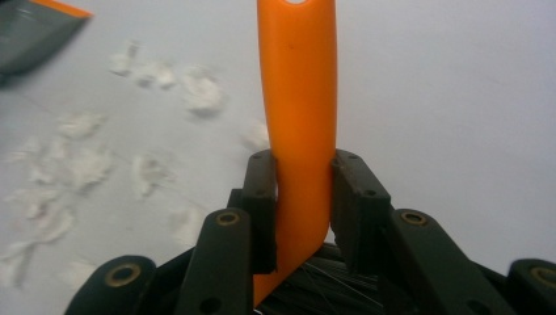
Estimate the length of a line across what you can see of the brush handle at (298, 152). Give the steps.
True span ~ 2.2 cm
Edges: (271, 152), (334, 152)
Span in pixels = 334 - 271 = 63 px
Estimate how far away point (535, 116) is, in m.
0.176
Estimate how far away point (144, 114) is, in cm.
28.5
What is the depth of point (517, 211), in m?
0.162
